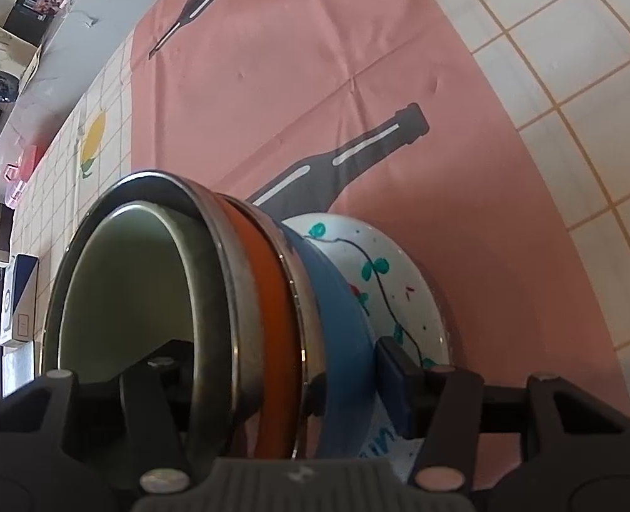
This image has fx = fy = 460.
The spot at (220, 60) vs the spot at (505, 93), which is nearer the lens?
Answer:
The spot at (505, 93).
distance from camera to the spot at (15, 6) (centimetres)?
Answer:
~138.0 cm.
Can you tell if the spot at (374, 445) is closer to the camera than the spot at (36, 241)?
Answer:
Yes.
